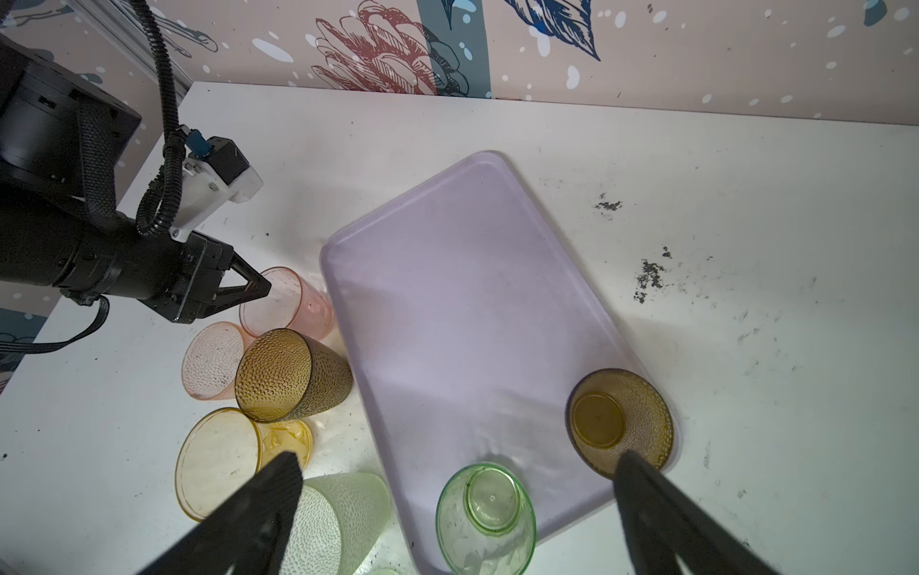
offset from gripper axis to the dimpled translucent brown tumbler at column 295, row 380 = 0.159 meters to the left, 0.138 meters down
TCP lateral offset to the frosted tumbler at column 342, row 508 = 0.083 meters to the left
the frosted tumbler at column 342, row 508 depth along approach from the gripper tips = 0.081 meters
